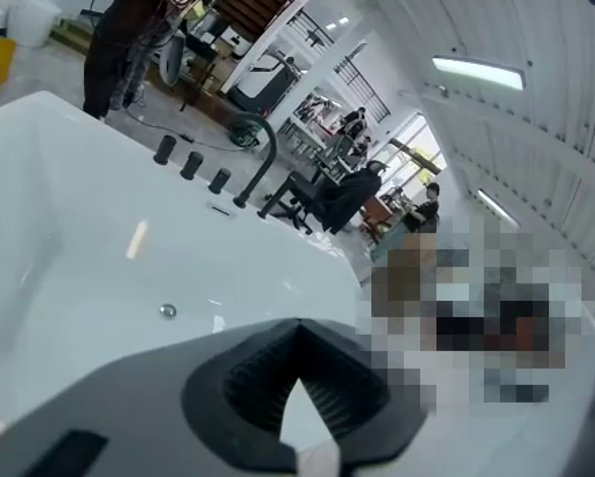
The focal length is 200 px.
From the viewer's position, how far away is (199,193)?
0.56m

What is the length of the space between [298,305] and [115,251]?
70.7 centimetres

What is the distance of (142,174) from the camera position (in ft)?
1.53

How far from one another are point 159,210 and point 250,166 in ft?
5.95

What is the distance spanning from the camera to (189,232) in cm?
61.1

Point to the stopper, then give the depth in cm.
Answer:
(168, 310), 65.1 cm

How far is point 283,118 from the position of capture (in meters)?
2.49

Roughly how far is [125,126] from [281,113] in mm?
1914

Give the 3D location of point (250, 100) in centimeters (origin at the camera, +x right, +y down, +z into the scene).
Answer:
(-68.2, -195.2, 250.1)

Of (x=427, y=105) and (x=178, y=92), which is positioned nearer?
(x=178, y=92)

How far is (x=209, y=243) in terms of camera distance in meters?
0.66

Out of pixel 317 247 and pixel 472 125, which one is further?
pixel 472 125

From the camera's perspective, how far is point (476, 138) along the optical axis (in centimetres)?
234.2

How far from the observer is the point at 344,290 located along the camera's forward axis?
89.8cm

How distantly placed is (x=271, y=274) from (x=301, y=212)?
116.3cm

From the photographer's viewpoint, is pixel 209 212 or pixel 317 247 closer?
pixel 209 212

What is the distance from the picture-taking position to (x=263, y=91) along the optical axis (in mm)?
2452

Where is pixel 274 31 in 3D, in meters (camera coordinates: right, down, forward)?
(-0.288, -2.531, 1.798)
